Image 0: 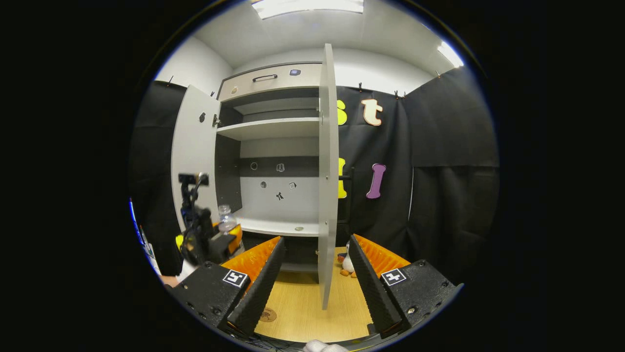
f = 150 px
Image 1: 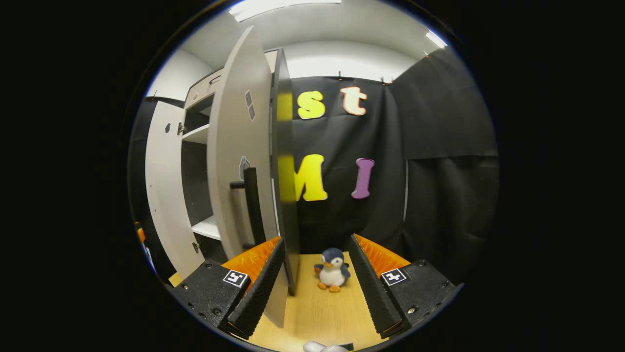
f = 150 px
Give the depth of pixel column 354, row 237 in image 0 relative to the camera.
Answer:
I'd say 137 millimetres.
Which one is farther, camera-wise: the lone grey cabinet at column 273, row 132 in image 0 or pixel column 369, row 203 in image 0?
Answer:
Pixel column 369, row 203 in image 0 is more distant.
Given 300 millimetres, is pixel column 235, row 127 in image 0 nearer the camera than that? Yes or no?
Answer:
No.
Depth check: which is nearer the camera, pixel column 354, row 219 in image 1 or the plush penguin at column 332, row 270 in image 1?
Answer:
Closer: the plush penguin at column 332, row 270 in image 1
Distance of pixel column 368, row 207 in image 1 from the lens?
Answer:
931 millimetres, roughly.
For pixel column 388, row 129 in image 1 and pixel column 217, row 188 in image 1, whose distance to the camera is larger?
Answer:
It's pixel column 388, row 129 in image 1.
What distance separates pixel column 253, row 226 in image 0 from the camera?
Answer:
The camera is 610 millimetres from pixel column 253, row 226 in image 0.
